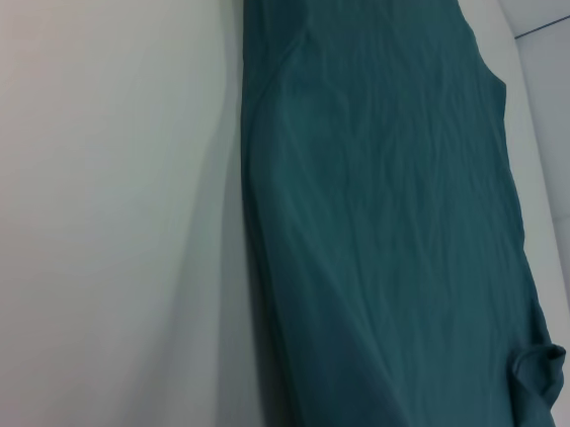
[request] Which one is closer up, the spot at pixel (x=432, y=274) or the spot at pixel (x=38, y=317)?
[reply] The spot at pixel (x=38, y=317)
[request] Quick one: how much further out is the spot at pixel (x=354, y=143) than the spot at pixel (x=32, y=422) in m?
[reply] 0.210m
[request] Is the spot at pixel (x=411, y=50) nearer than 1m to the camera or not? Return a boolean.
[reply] True
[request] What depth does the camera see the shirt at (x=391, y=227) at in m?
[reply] 0.366m
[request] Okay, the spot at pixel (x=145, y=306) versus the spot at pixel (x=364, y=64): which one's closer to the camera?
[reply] The spot at pixel (x=145, y=306)
